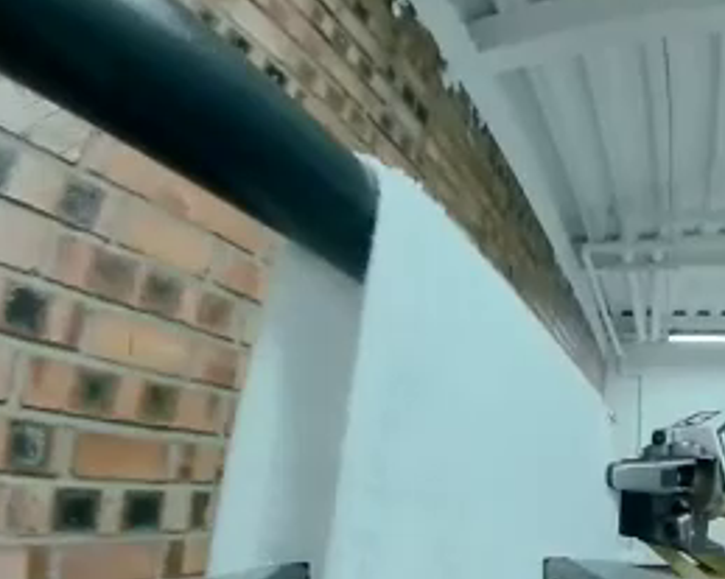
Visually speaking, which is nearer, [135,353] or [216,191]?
[216,191]

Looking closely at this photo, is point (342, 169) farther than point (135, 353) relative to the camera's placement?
No

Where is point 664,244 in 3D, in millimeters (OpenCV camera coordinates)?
(1737, -319, 2118)

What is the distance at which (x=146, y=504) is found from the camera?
418 millimetres

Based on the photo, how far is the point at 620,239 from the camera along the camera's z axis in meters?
2.46

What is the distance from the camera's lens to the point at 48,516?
33.6 centimetres

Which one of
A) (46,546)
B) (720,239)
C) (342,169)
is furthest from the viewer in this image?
(720,239)

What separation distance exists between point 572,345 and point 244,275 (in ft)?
7.34

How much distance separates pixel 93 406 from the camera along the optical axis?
0.40 meters

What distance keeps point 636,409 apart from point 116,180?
4190mm

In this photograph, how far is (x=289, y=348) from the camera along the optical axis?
0.10 m

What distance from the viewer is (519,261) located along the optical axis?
149.5cm

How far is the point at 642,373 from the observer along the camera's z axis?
3.39m

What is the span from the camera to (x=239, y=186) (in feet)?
0.26

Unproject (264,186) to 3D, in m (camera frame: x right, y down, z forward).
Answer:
(-0.019, -0.020, 0.081)

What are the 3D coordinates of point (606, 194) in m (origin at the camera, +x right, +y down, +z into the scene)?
(1.334, -0.573, 2.142)

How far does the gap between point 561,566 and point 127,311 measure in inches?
18.60

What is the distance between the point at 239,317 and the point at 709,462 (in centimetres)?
57.6

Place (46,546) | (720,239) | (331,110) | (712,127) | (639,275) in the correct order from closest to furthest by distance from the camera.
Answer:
(46,546)
(331,110)
(712,127)
(720,239)
(639,275)

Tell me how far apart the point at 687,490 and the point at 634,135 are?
1.89 m

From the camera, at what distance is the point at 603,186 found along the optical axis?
207.9 centimetres

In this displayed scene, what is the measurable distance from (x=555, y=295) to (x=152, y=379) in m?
1.92

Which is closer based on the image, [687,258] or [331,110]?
[331,110]
